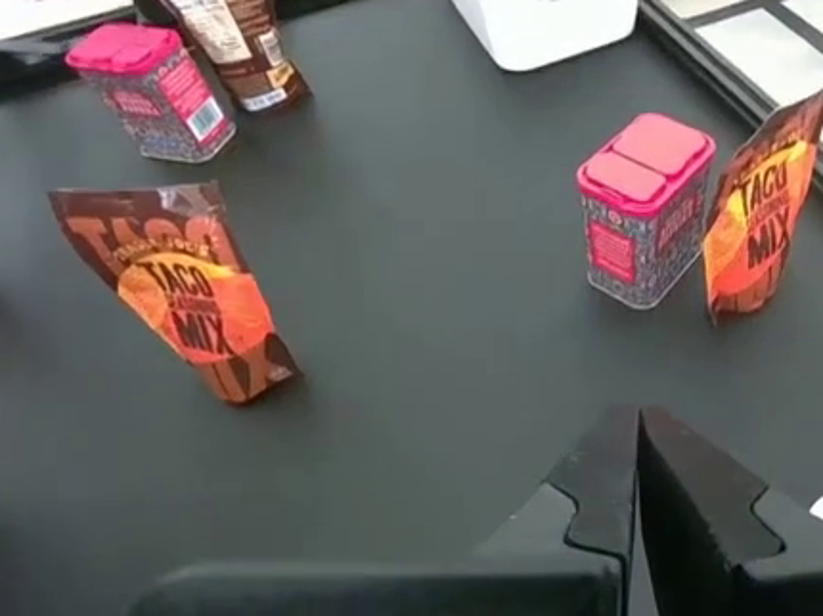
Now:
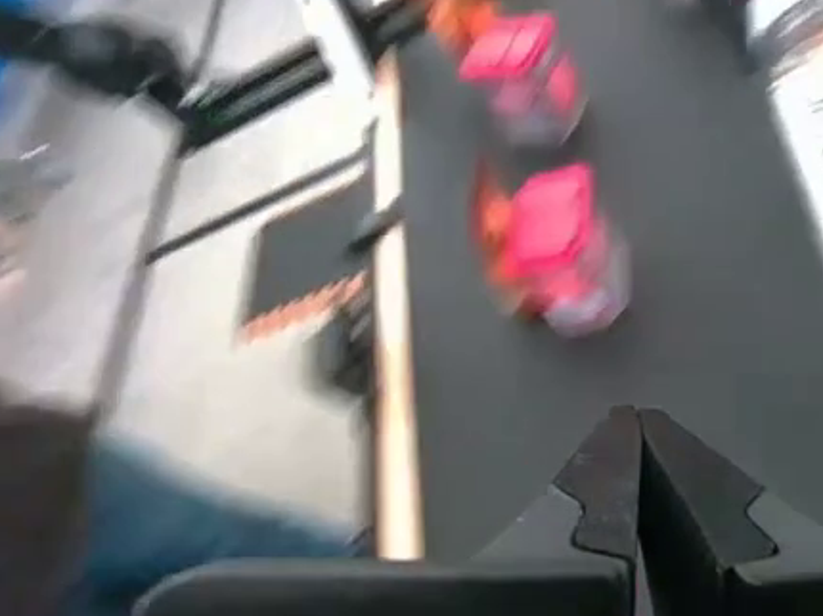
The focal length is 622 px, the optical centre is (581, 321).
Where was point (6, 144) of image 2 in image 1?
out of view
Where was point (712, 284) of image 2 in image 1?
[35, 556]
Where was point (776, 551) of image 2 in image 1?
on the gripper
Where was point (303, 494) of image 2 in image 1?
out of view
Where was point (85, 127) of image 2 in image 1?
out of view
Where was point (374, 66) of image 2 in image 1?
out of view
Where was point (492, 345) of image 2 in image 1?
out of view
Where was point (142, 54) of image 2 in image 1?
out of view
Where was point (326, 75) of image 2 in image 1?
out of view
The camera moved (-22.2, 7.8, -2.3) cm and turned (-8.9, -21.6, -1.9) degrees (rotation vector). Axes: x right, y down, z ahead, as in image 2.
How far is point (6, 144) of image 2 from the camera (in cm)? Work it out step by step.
Match in image 1: out of view, so can't triangulate
Estimated depth ≈ 310.9 cm
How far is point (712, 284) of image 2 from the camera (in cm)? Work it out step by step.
Match in image 1: (35, 556)
Lens distortion: small
Without the rotation = (35, 556) rotated by (8.9, 21.6, 1.9) degrees = (366, 405)
Shift in x = 366 − 712 = -346 px
Pixels from centre = 366 − 581 = -215 px
Depth = (focal length × move right − pixels from centre × move ahead) / shift = (622 × (-22.2) − (-215) × (-2.3)) / (-346) = (-13808.4 − 494.5) / (-346) = -14302.9 / (-346) = 41.3 cm
